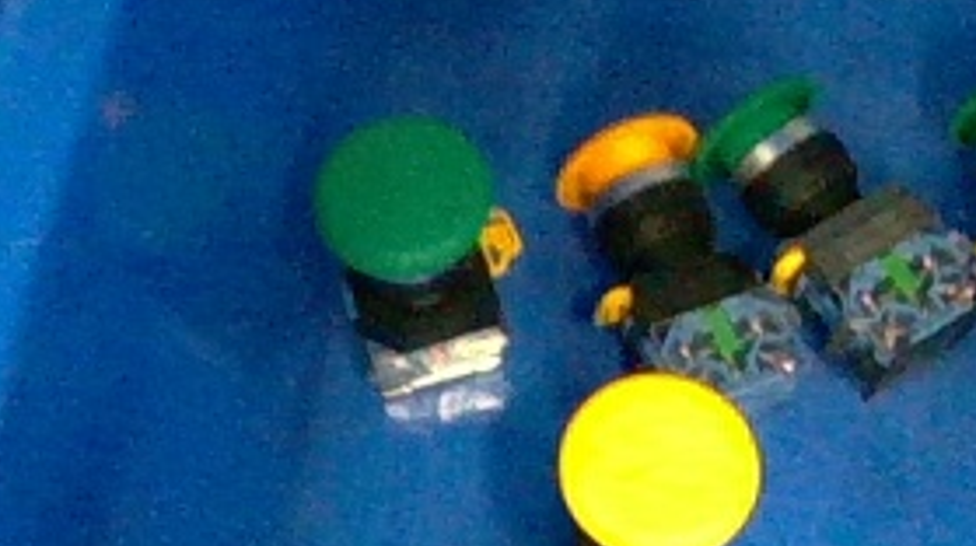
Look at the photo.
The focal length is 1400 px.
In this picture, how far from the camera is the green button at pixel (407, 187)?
29.7 cm
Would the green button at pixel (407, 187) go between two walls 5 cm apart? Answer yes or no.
yes
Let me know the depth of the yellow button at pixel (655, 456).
26.5 cm
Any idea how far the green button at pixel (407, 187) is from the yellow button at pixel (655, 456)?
8.1 cm
